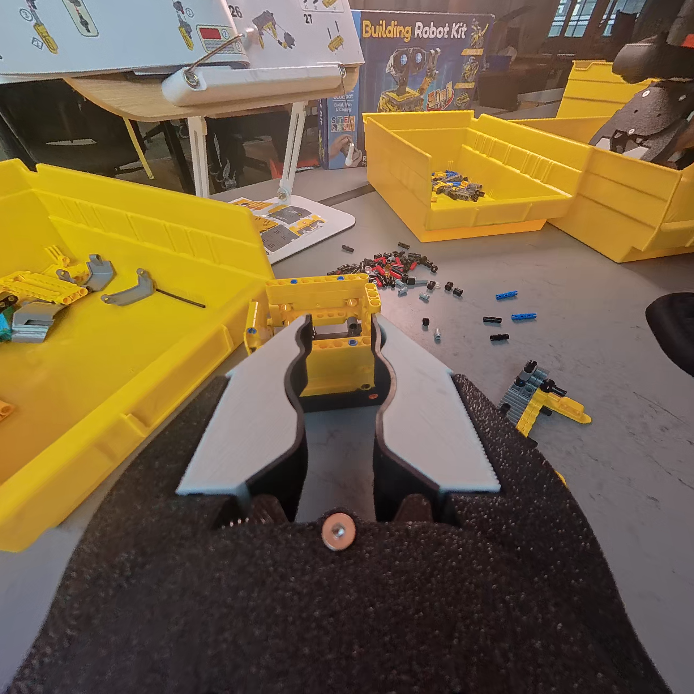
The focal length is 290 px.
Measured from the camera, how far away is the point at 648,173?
0.307 m

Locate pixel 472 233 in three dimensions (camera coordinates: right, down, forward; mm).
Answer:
(170, -154, 394)

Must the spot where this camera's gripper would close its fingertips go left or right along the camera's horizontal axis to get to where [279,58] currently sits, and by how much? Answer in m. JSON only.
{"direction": "left", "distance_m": 0.065}

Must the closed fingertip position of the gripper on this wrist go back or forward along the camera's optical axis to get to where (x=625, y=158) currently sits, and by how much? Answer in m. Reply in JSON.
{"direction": "forward", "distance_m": 0.167}

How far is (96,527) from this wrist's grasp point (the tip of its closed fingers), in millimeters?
119

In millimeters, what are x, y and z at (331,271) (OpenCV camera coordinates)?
(-18, -87, 337)

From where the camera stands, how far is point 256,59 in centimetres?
26.6

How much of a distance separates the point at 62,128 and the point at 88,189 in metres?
2.160

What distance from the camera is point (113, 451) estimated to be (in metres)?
0.154

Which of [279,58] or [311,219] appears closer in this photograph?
[279,58]

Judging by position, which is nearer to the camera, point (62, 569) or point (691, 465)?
point (62, 569)

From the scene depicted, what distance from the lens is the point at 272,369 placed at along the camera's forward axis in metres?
0.098

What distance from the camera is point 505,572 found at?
0.047 metres

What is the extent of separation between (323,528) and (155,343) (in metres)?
0.260

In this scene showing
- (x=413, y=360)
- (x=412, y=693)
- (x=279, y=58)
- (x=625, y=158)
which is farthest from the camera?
(x=625, y=158)

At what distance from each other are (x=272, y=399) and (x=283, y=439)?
0.051 ft

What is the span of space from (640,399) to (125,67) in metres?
0.440

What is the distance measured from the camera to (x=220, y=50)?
0.230m

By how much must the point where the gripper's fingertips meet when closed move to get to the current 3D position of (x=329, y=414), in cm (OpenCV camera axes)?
(-1.3, 6.3, 5.8)

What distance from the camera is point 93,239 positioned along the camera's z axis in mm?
305

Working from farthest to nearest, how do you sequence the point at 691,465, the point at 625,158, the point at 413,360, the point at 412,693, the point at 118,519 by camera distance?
1. the point at 625,158
2. the point at 691,465
3. the point at 413,360
4. the point at 118,519
5. the point at 412,693

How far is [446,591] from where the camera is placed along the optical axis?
4.5 centimetres

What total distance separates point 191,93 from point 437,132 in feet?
1.544

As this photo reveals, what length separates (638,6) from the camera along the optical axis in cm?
316.1

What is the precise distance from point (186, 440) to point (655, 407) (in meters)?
0.307

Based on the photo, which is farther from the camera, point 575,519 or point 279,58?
point 279,58

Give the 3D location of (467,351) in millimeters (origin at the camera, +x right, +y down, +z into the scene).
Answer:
(106, 4, 255)
